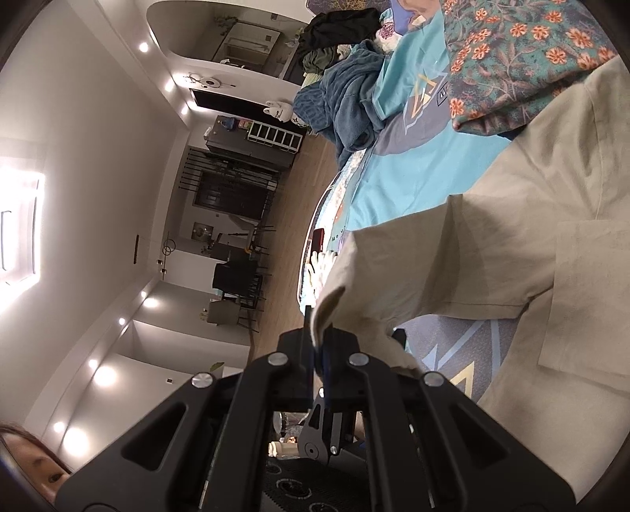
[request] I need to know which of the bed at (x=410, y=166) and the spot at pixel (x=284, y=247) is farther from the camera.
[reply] The spot at pixel (x=284, y=247)
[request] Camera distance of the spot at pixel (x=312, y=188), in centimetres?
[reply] Roughly 297.6 centimetres
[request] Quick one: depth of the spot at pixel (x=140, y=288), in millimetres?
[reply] Roughly 3762 millimetres
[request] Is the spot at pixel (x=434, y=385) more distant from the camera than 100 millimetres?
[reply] No
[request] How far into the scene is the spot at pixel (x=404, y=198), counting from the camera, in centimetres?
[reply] Roughly 51.3 centimetres
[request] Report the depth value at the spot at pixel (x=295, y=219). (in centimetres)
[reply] Roughly 330.8 centimetres
